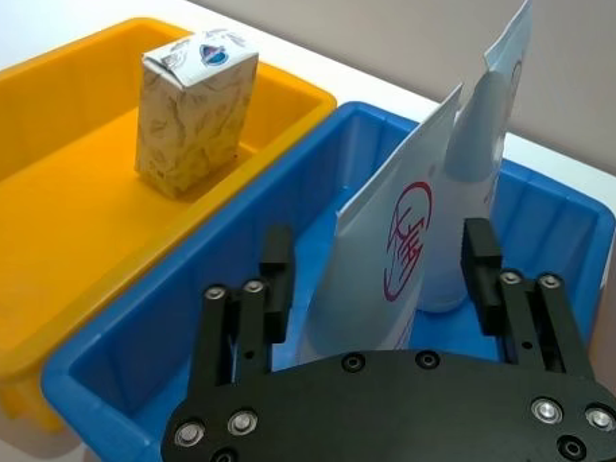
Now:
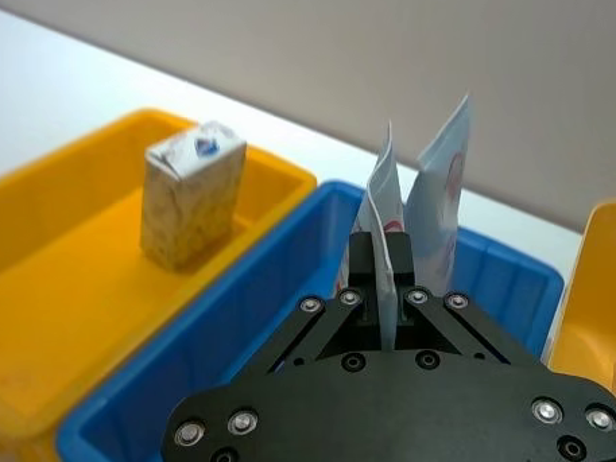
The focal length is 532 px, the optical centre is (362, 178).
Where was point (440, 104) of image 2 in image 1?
[468, 28]
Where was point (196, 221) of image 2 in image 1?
[199, 142]
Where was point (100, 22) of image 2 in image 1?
out of view
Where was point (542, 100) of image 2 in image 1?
[586, 23]
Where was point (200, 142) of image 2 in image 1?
[206, 48]
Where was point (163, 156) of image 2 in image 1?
[164, 62]
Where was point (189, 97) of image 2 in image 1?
[187, 16]
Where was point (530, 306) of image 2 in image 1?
[573, 246]
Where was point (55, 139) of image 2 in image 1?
[39, 53]
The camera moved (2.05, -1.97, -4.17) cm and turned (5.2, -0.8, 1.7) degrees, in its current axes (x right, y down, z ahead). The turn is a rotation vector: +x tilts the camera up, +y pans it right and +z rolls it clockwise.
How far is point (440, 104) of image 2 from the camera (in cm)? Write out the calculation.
Match in image 1: (468, 28)
Lens distortion: small
With the camera's turn undone = (468, 28) rotated by (-5.2, 0.8, -1.7) degrees = (470, 76)
Shift in x = 470 − 440 = 30 px
Pixels from centre = 470 − 362 = 108 px
Depth = (focal length × move right − pixels from centre × move ahead) ÷ shift = (532 × 2.05 − 108 × (-4.17)) ÷ 30 = (1090.6 − (-450.36)) ÷ 30 = 1540.96 ÷ 30 = 51.4 cm
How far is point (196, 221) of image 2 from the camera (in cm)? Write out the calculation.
Match in image 1: (199, 142)
Lens distortion: small
With the camera's turn undone = (199, 142) rotated by (-5.2, 0.8, -1.7) degrees = (207, 195)
Shift in y = 195 − 221 = -26 px
Pixels from centre = 195 − 178 = 17 px
Depth = (focal length × move down − pixels from centre × move ahead) ÷ shift = (532 × (-1.97) − 17 × (-4.17)) ÷ (-26) = (-1048.04 − (-70.89)) ÷ (-26) = -977.15 ÷ (-26) = 37.6 cm
